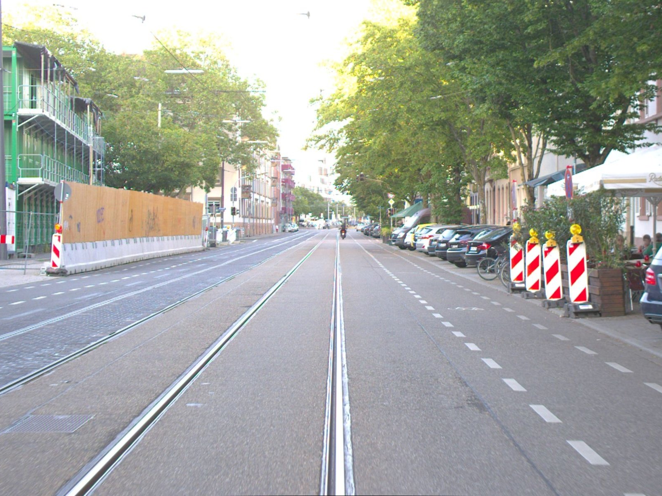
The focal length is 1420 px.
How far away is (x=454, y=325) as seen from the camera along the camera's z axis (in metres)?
21.3

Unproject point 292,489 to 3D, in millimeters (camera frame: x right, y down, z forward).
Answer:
(-220, 1377, 8146)

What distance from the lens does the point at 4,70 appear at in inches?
2382

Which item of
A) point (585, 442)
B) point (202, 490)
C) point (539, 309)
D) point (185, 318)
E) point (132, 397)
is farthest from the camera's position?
point (539, 309)

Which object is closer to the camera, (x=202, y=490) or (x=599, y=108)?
(x=202, y=490)

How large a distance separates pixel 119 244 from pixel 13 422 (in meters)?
42.9

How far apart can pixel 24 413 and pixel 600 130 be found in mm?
22916

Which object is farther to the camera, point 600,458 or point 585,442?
point 585,442

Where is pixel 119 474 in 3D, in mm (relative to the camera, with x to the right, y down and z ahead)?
(-1312, 1399, 8800)

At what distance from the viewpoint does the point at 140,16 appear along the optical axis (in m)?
25.0

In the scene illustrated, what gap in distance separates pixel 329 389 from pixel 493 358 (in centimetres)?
379

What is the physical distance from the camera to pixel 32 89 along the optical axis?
6058 cm

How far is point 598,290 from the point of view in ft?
77.0

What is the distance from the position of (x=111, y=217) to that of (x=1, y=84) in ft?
40.3

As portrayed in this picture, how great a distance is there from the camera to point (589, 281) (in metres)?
23.4

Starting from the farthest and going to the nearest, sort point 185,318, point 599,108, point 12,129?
1. point 12,129
2. point 599,108
3. point 185,318

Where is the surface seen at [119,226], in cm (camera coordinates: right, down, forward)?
(-798, -81, 5359)

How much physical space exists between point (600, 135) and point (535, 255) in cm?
320

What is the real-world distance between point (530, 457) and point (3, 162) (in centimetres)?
5354

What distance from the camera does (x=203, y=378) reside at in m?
14.1

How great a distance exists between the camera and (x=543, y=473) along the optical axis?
888 centimetres

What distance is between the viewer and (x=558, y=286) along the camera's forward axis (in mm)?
25802

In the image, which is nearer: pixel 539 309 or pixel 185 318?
pixel 185 318
